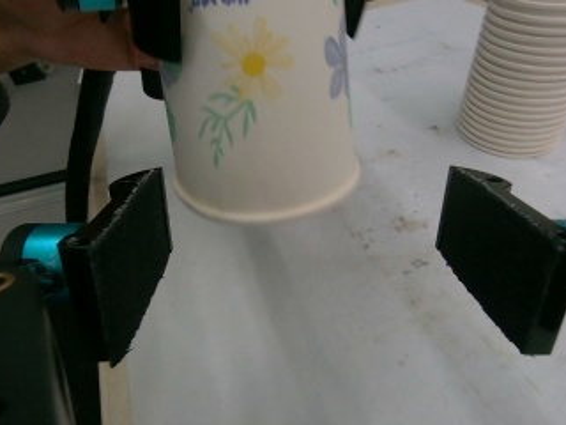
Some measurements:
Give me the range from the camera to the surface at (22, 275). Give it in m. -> 0.067 m
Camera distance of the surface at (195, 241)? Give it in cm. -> 24.1 cm
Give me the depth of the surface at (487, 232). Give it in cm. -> 9.0 cm
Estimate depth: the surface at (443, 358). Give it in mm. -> 176 mm
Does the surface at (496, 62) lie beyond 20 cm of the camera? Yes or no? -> Yes
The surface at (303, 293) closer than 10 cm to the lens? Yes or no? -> No
